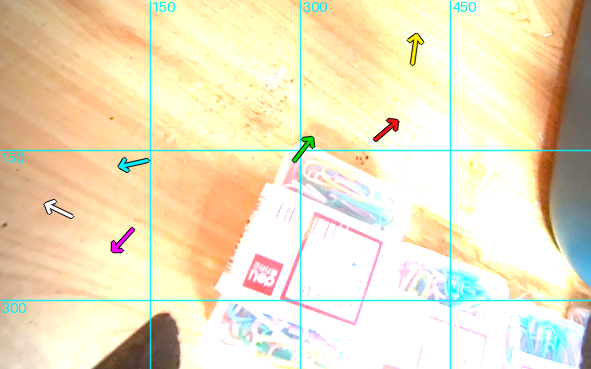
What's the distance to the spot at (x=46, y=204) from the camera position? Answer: 151 millimetres
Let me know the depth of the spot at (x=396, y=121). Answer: 175 millimetres
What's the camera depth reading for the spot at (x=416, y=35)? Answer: 178 millimetres
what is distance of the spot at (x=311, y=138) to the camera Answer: 167 millimetres
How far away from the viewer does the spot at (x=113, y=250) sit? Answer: 154 millimetres
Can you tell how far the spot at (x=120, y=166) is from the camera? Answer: 154 millimetres
